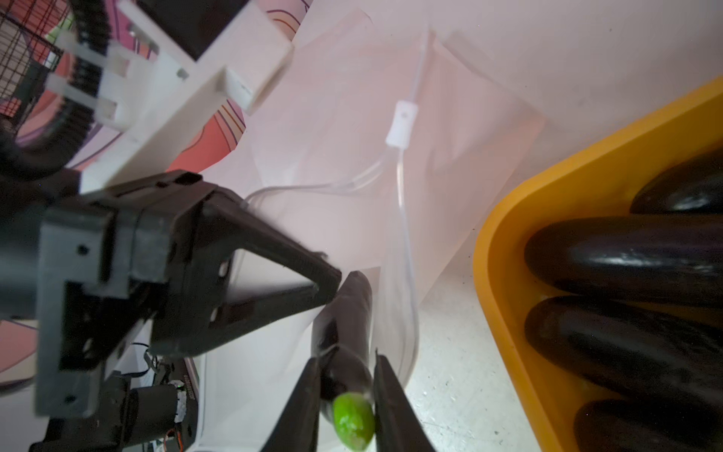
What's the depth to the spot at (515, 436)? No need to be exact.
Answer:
It's 16 cm away.
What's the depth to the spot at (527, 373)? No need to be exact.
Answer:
It's 12 cm away.
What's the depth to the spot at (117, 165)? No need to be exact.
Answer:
It's 9 cm away.
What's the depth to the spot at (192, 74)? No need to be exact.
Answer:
It's 9 cm away.
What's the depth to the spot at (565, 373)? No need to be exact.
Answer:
It's 15 cm away.
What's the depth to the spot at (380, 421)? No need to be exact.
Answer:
It's 7 cm away.
